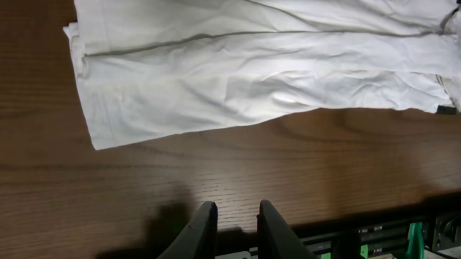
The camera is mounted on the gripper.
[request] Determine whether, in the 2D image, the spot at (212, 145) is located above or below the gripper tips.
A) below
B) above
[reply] B
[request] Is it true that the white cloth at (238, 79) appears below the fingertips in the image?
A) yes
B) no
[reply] B
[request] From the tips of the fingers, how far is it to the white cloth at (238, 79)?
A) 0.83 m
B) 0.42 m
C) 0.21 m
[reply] C
